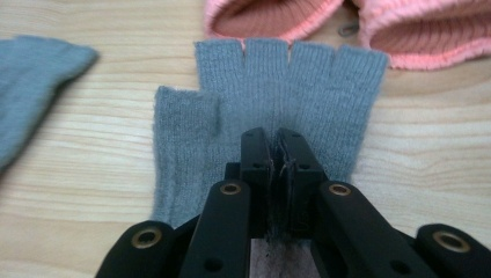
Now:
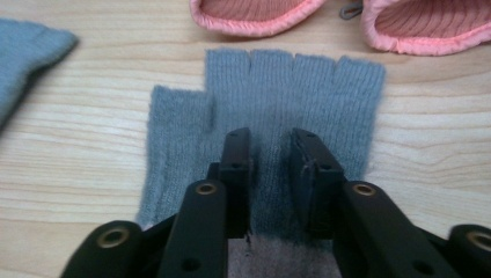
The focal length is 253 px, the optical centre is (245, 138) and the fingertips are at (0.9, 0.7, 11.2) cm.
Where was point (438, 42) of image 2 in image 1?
[427, 58]
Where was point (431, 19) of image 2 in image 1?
[420, 38]
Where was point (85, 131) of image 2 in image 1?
[107, 139]
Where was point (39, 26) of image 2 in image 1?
[63, 42]
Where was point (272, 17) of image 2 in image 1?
[277, 35]
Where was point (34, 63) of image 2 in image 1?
[60, 76]
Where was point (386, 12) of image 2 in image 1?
[379, 32]
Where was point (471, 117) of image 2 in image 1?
[458, 127]
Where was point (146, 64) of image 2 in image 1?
[161, 77]
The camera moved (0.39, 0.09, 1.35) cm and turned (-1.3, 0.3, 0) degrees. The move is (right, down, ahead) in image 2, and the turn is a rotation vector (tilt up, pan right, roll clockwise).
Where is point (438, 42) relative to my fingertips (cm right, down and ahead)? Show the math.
Same point in image 1: (427, 58)
Lens distortion: small, but the parallax is too slight for a reliable depth
Estimated depth ≈ 13.8 cm
Right of the camera ≈ 10.7 cm
Down from the camera ≈ -5.3 cm
Offset = (right, down, depth) - fingertips = (10.7, -5.3, 13.8) - (0.9, 0.7, 11.2) = (9.8, -6.0, 2.6) cm
Between the fingers? no
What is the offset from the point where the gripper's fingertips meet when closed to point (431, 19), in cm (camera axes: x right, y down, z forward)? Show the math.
Same point in image 1: (420, 38)
Lens distortion: small
With the camera's turn undone = (420, 38) rotated by (1.3, -0.3, 0) degrees = (420, 32)
Disparity in y = 32 - 19 = 13 px
Pixels from centre = 32 - 138 = -106 px
Depth = (focal length · move down - pixels from centre · move ahead) / disparity = (253 · 0.09 - (-106) · 1.35) / 13 = (22.77 - (-143.1)) / 13 = 165.87 / 13 = 12.8 cm
Right of the camera = (x - centre x) · depth / focal length = (431 - 245) · 12.8 / 253 = 9.4 cm
Down from the camera = (y - centre y) · depth / focal length = (19 - 138) · 12.8 / 253 = -6.0 cm
Offset = (right, down, depth) - fingertips = (9.4, -6.0, 12.8) - (0.9, 0.7, 11.2) = (8.5, -6.7, 1.6) cm
Between the fingers? no
